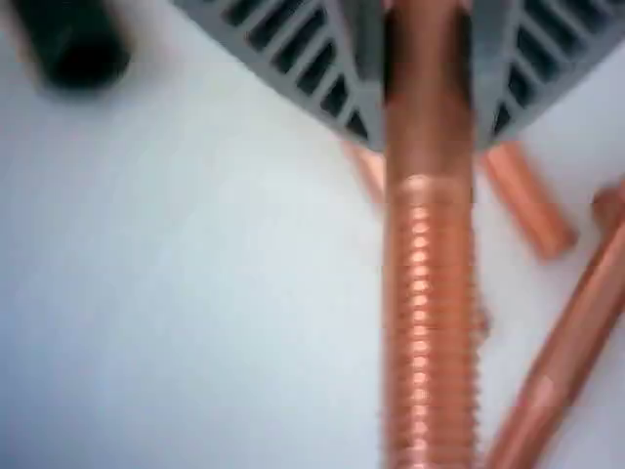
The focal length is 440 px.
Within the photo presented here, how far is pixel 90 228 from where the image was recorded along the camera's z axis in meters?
0.205

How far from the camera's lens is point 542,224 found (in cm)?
17.5

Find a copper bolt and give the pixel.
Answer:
(430, 293)

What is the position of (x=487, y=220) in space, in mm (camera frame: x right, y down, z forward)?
(74, -6, 186)

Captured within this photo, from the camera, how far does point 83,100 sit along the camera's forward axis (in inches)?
7.29

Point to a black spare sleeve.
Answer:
(69, 44)

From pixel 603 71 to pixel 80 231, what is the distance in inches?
8.95

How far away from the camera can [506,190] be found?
0.176 m

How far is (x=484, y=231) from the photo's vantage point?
187mm

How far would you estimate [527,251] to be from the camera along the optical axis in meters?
0.189

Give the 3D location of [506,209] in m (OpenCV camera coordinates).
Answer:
(0.080, -0.011, 0.183)

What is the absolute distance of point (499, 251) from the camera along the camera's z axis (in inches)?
7.48

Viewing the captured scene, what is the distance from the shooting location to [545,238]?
6.93 inches
